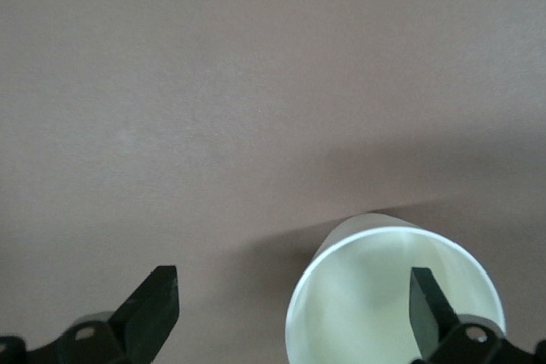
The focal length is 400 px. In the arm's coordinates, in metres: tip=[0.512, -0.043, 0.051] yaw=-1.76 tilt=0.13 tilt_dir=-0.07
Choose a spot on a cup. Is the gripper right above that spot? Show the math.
Cup: pixel (348, 321)
Going straight down, the gripper lands at: (293, 289)
Offset right in the picture ≈ 0.025 m
Offset up in the picture ≈ -0.034 m
Picture right, in the arm's axes = (cos(yaw), sin(yaw)) = (cos(-1.76), sin(-1.76)) = (-0.188, -0.982)
Picture up, in the arm's axes = (-sin(yaw), cos(yaw)) = (0.982, -0.188)
Move = offset right · picture right + offset up · picture up = 0.025 · (-0.188, -0.982) + (-0.034) · (0.982, -0.188) = (-0.038, -0.018) m
Target = tip + move = (0.512, -0.043) + (-0.038, -0.018) = (0.474, -0.061) m
Length of the move = √((-0.038)² + (-0.018)²) = 0.042 m
Lined up (within 0.02 m)? 0.042 ≥ 0.02, so no
